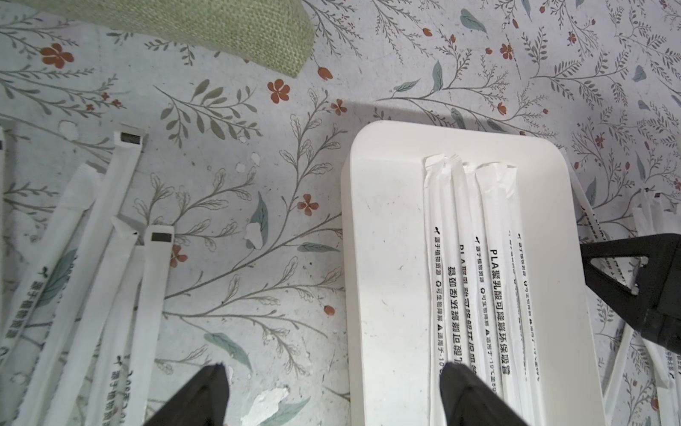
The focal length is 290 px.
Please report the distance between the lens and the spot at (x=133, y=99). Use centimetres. Approximately 17.4 centimetres.
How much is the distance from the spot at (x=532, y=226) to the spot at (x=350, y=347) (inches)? Approximately 7.2 inches.
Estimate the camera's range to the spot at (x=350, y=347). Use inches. Approximately 7.2 inches.
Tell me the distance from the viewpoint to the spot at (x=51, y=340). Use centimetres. Approximately 14.3 centimetres.
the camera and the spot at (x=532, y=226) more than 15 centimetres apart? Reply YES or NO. YES.
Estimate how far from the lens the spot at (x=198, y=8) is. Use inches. Approximately 5.0 inches.
